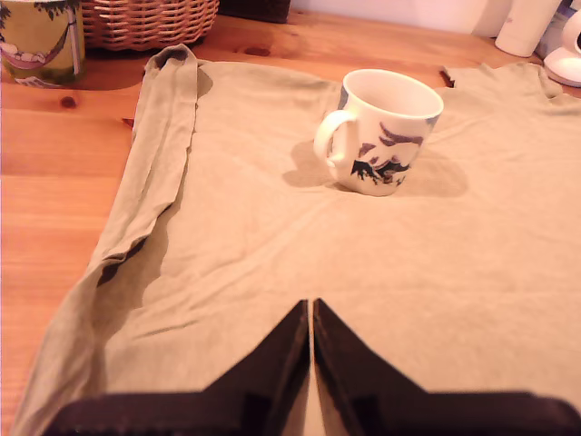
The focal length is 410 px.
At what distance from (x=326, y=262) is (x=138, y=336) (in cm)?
12.9

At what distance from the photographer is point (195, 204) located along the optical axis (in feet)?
1.008

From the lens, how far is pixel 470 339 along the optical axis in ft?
0.851

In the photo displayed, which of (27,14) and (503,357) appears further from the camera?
(27,14)

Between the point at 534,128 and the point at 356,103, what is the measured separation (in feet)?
1.060

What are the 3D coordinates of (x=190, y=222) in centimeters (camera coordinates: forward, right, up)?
(29.3, -7.4, 0.0)

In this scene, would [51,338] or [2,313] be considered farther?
[2,313]

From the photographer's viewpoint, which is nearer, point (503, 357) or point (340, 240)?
point (503, 357)

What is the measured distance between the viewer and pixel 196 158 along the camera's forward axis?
1.142 ft

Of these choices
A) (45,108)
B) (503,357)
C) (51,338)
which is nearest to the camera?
(51,338)

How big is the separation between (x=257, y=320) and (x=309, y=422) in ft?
0.207

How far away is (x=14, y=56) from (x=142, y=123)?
13.1cm

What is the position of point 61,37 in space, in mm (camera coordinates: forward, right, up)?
(368, -208, 165)

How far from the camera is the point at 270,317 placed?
24.7 centimetres

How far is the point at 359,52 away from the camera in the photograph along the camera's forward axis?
24.15 inches

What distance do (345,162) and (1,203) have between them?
9.86 inches

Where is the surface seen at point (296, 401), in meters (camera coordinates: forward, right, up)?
(0.091, 0.001, -0.040)

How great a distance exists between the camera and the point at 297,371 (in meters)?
0.090

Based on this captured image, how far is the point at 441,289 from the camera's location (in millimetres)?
287

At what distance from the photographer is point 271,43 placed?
57.7cm

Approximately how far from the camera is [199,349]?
22.4 cm

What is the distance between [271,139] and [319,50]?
268 mm

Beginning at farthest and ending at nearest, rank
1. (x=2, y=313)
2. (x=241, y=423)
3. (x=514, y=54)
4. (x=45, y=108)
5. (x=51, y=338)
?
(x=514, y=54) > (x=45, y=108) > (x=2, y=313) > (x=51, y=338) > (x=241, y=423)
